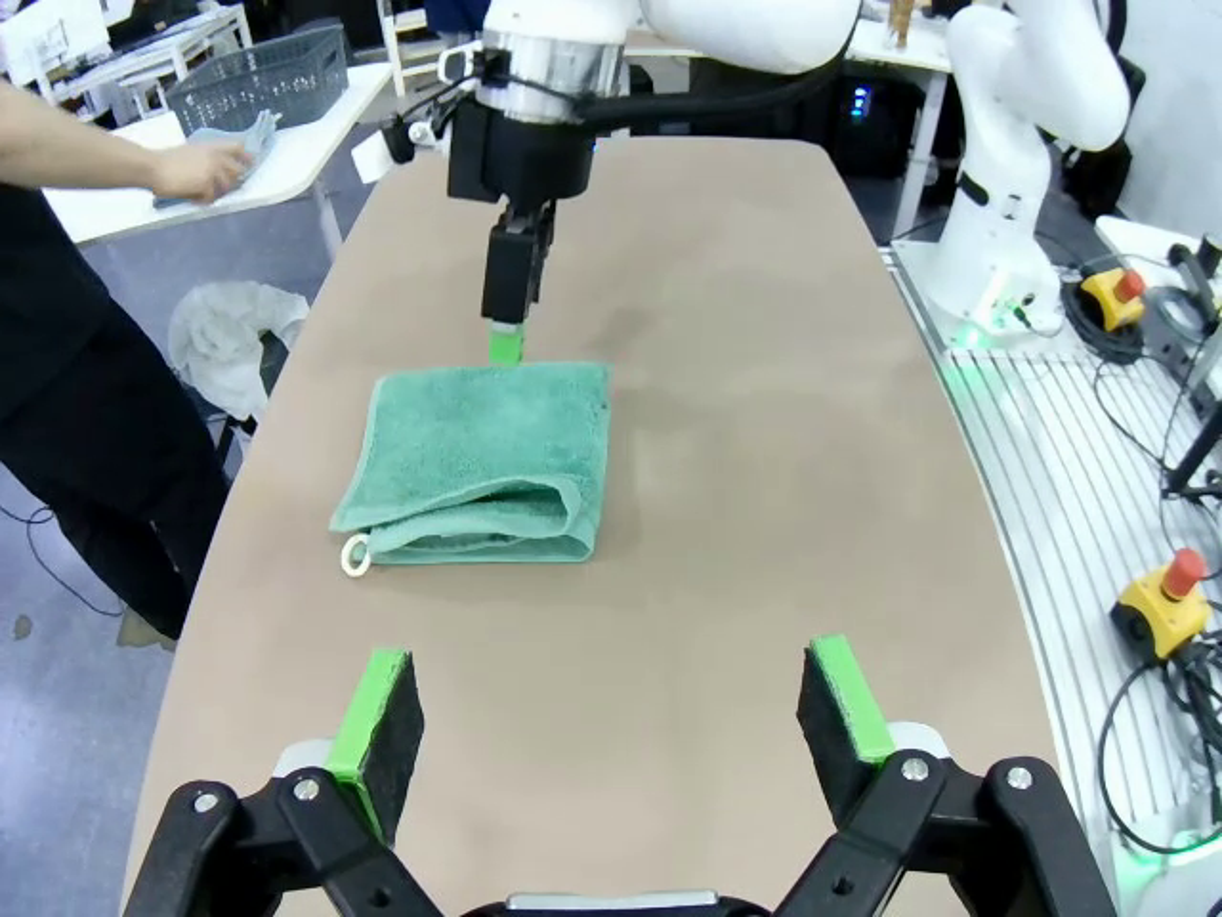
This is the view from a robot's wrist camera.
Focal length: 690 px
Input: How wide must the gripper open to fit around the mint-green towel? Give it in millimetres. Number only.
Output: 191
Input: Can you measure the mint-green towel at x=482, y=469 to the basket at x=294, y=77? Give it in millimetres. Number only.
Output: 894
Input: Which one is closer to the lens, the basket or the mint-green towel, in this image?
Output: mint-green towel
Input: the depth at the plastic bag at x=218, y=323? Give it in millimetres. Number only.
Output: 1282
